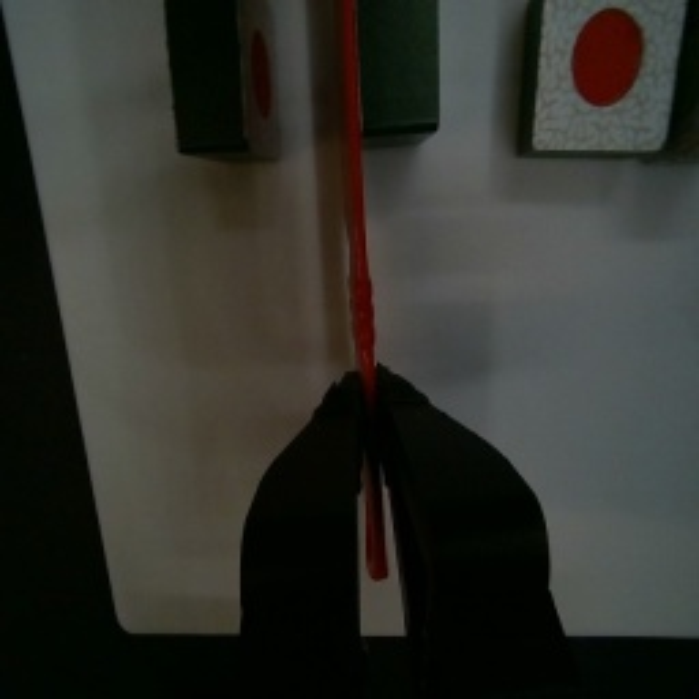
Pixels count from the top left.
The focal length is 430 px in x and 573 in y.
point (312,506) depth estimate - 76 mm
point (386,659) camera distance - 196 mm
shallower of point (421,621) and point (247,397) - Point (421,621)
